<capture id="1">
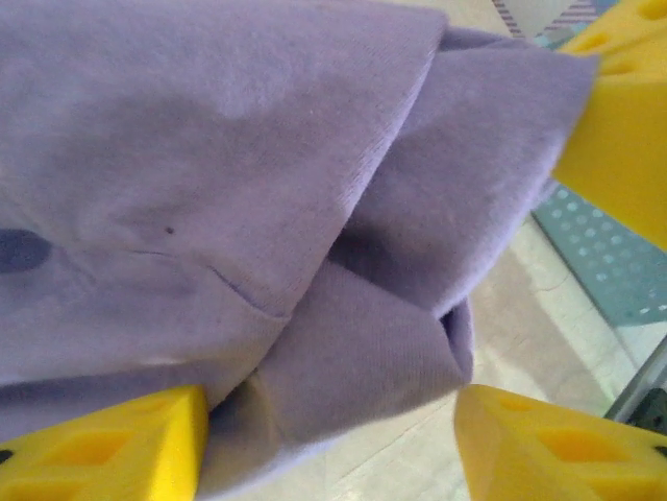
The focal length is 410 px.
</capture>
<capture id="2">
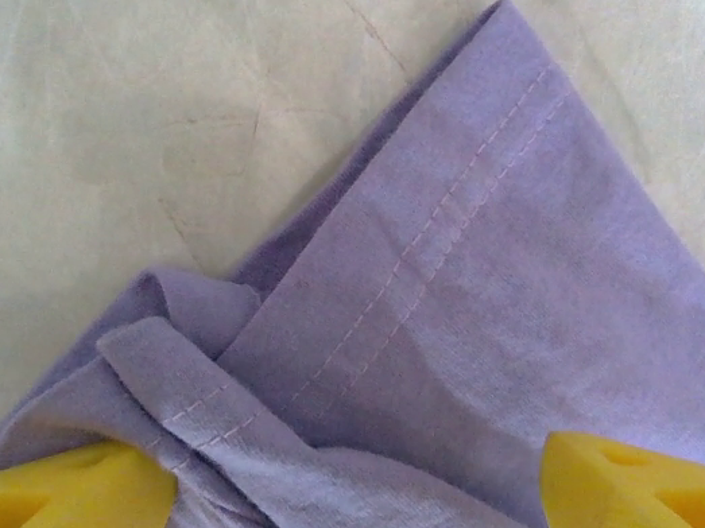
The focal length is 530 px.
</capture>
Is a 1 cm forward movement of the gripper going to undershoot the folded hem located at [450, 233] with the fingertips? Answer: Yes
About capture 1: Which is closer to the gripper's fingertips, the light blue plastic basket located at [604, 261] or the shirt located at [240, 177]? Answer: The shirt
